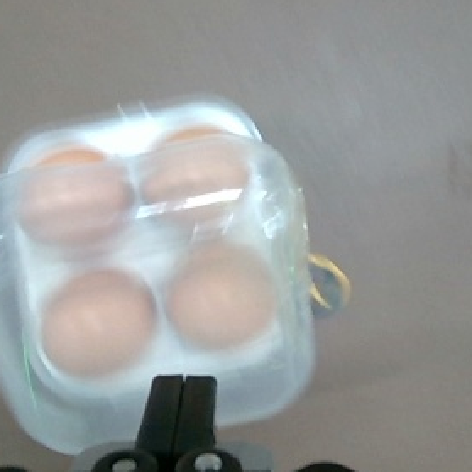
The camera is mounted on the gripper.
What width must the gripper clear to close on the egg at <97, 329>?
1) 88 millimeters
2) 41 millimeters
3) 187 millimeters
2
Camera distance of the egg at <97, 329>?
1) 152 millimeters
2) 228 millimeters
2
